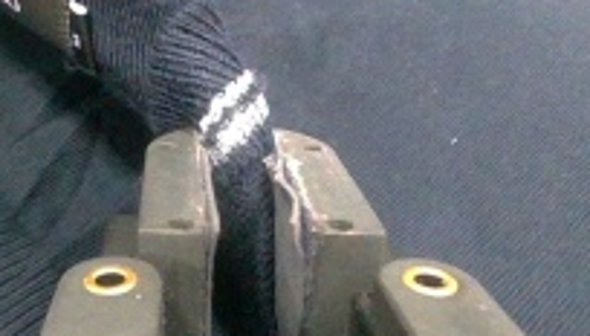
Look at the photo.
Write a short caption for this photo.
Gripper pinching dark knit fabric
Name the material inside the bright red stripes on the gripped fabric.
The stripes are white, not red.
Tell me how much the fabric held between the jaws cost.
The photo can't show what the fabric cost.
Report the depth value at the striped rib seen at (235, 131).
~10.9 centimetres
